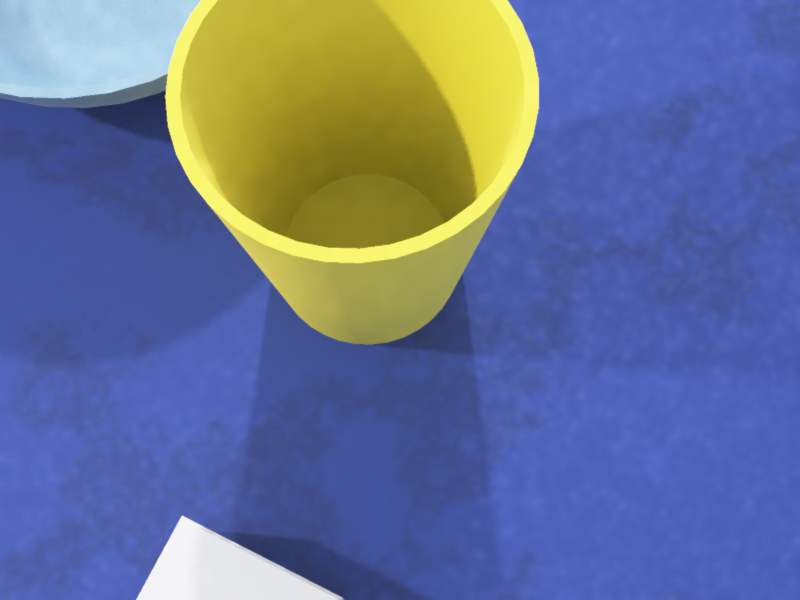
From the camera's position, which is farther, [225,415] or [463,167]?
[225,415]

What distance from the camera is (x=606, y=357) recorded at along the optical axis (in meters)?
0.326

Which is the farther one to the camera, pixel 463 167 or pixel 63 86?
pixel 63 86

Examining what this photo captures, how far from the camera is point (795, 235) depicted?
1.107 feet

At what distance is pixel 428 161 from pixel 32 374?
0.129m

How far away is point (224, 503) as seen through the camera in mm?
314

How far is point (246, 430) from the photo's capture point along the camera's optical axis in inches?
12.60

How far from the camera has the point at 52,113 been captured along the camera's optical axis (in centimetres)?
35.1

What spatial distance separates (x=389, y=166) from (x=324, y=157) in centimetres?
2.1

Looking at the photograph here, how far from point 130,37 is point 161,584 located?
0.173 metres

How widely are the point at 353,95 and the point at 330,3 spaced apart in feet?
0.126

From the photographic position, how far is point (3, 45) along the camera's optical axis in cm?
34.7

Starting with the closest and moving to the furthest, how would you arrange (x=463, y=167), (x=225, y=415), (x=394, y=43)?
(x=394, y=43) < (x=463, y=167) < (x=225, y=415)

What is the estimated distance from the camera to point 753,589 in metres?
0.306

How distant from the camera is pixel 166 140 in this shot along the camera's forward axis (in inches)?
13.69

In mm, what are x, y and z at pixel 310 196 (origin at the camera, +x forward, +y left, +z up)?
(338, 27, 31)

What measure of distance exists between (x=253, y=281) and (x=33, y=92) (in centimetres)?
8.1

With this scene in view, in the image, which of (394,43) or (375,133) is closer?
(394,43)

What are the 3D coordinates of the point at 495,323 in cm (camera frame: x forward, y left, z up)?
(32.9, -2.8, -0.7)

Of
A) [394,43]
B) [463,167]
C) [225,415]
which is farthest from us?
[225,415]

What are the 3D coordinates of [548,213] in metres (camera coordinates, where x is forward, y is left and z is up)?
(0.340, -0.045, 0.026)

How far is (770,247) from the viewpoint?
0.336 metres

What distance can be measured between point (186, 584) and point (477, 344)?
0.107m
